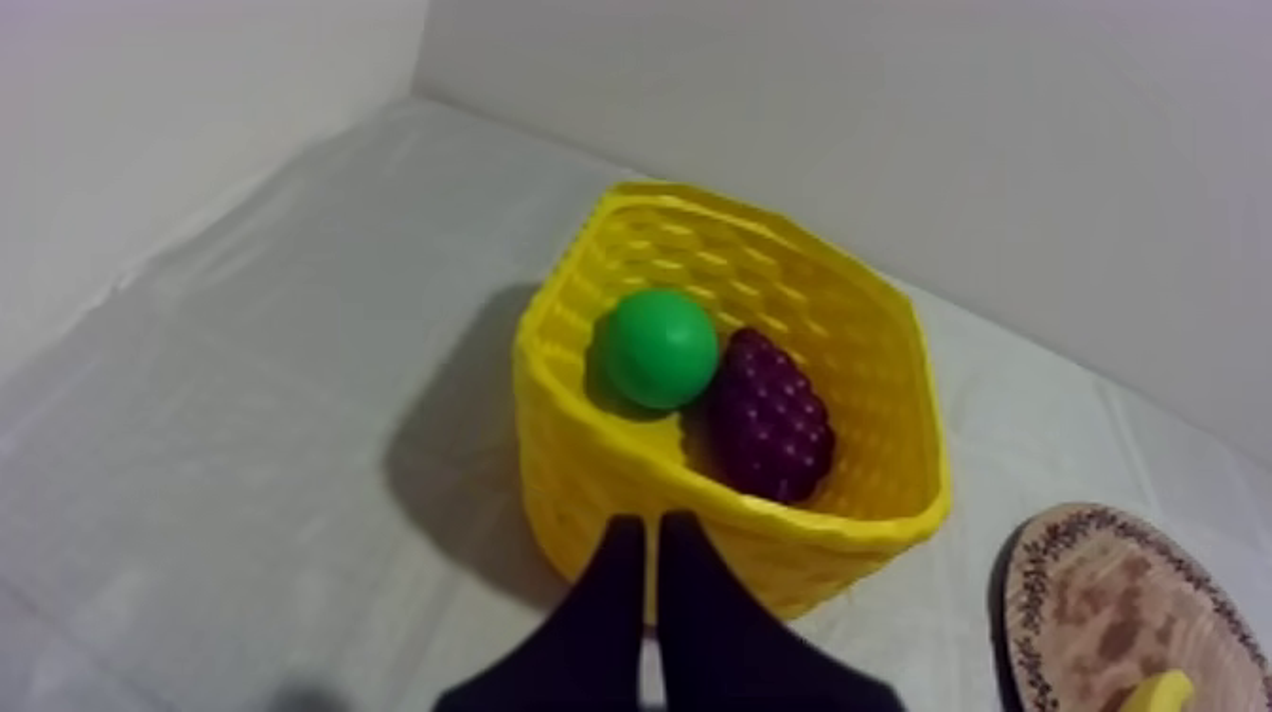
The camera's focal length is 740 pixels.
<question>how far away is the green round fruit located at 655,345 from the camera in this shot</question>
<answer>approximately 37.7cm</answer>
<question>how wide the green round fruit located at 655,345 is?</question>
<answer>approximately 6.8cm</answer>
